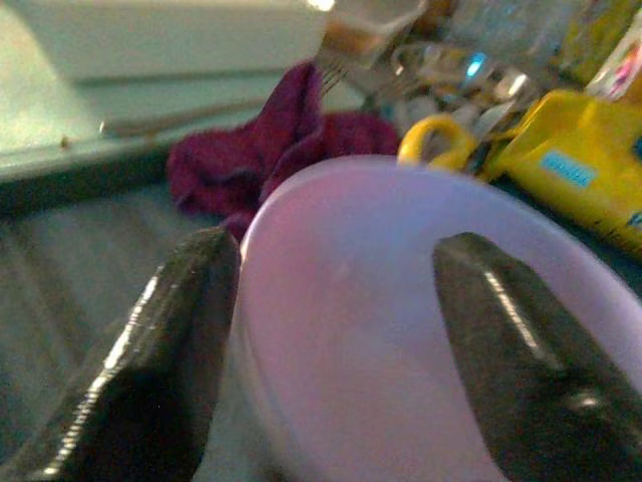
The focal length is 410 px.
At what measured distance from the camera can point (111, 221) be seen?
202mm

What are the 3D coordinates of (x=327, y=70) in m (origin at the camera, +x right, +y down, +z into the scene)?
(0.007, -0.130, 0.327)

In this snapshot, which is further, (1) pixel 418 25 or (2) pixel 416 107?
(1) pixel 418 25

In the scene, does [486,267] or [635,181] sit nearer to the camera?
[486,267]

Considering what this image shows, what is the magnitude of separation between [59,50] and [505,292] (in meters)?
0.29

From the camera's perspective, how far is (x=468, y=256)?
0.272 feet

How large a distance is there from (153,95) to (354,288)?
0.19 m

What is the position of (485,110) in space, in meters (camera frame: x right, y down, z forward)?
(0.131, -0.095, 0.316)

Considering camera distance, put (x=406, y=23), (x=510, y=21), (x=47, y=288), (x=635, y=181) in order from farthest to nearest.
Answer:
(x=510, y=21), (x=406, y=23), (x=635, y=181), (x=47, y=288)

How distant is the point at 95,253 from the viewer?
186mm

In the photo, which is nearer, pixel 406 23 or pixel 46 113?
pixel 46 113

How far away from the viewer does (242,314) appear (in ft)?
0.33

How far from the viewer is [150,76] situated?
27.3cm

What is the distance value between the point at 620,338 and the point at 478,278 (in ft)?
0.30

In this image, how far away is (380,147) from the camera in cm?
23.4

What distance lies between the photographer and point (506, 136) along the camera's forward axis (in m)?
0.24

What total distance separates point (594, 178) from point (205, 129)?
0.717 ft

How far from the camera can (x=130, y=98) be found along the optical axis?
0.25m

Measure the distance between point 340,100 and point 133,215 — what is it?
0.532ft

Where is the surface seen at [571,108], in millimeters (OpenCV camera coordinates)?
(147, -72, 235)

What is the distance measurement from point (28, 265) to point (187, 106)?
0.13 meters

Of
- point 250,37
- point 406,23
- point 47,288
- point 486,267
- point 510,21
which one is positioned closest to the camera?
point 486,267

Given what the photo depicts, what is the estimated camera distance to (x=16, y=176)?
0.625ft
